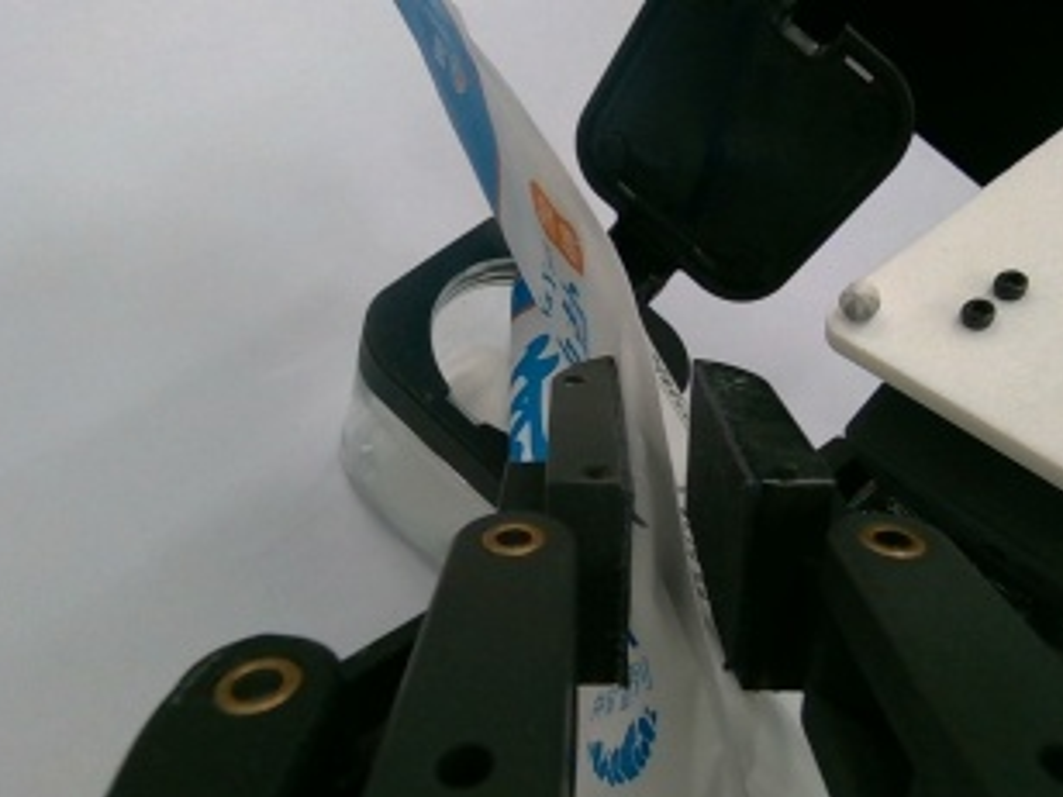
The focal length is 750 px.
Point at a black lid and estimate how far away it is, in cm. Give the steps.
Location: (743, 122)
Edges: (605, 74), (846, 215)
Span in the image = sqrt((846 - 605)^2 + (215 - 74)^2) = 279 px
Actual span ≈ 7.3 cm
Distance from the camera = focal length * actual span / span in the image = 750 * 7.3 / 279 = 19.6 cm
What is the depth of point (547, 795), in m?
0.047
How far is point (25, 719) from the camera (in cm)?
18.5
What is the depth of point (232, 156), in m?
0.290
